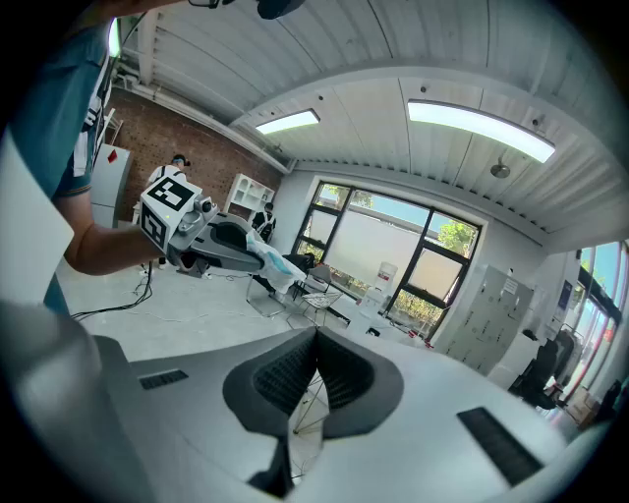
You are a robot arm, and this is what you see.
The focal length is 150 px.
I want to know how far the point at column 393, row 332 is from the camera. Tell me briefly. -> Looks like 2.28 m.
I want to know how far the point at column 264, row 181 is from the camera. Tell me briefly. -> Looks like 3.70 m.
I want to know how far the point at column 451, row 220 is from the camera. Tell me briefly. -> Looks like 2.20 m.
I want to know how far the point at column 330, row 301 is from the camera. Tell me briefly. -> Looks like 2.18 m.
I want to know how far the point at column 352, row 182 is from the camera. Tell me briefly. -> Looks like 3.06 m.
